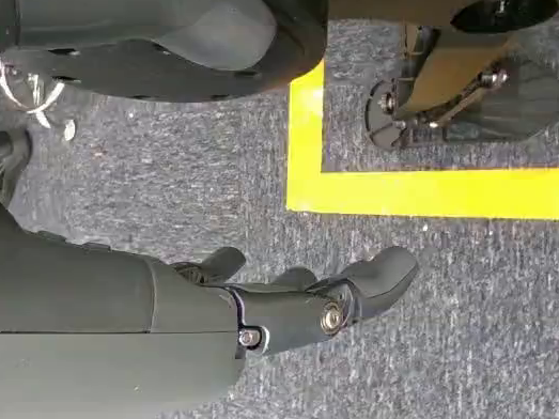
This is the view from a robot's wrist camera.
### distance the point at (524, 409) and the point at (398, 127)
Give it in cm.
40.2

### Find the distance between the point at (227, 179) and the camera. Give it in cm.
83.8

### What's the straight distance from the point at (327, 172) over to the point at (497, 255)? Give it in cm.
27.3

### Find the distance between the point at (308, 404) and the camera. Give it in cm.
74.6

### Report the depth value at the point at (356, 171). Give it in cm.
69.5

### The point at (524, 409) or the point at (327, 172), which one's closer?
point at (524, 409)

